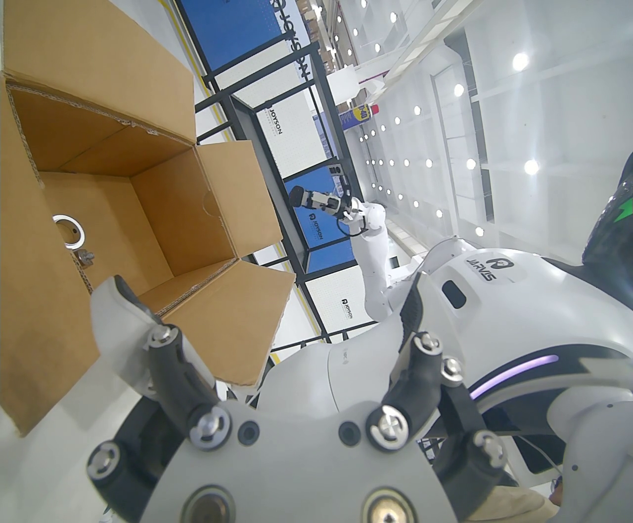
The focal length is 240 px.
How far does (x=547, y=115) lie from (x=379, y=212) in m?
4.517

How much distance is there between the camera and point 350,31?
453.6cm

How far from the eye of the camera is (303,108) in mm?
2822

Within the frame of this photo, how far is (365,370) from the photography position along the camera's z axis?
0.419 m

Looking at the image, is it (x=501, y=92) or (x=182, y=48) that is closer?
(x=182, y=48)

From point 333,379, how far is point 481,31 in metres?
5.548

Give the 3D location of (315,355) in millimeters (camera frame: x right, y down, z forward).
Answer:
(28, 196, 517)

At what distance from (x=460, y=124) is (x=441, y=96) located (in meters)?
0.681

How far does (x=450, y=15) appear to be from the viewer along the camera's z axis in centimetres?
309.3

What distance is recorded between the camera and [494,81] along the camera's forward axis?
3510 mm

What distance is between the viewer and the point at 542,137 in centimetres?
324.8

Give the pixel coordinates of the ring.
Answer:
(68, 230)

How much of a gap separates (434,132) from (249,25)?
420.5 centimetres

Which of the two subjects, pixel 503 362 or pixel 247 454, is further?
pixel 503 362

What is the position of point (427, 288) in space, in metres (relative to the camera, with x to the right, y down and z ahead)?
(0.058, 0.011, 0.108)

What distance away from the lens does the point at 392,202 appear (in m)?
6.604

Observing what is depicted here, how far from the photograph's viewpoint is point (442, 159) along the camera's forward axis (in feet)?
16.363

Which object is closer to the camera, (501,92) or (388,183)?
(501,92)
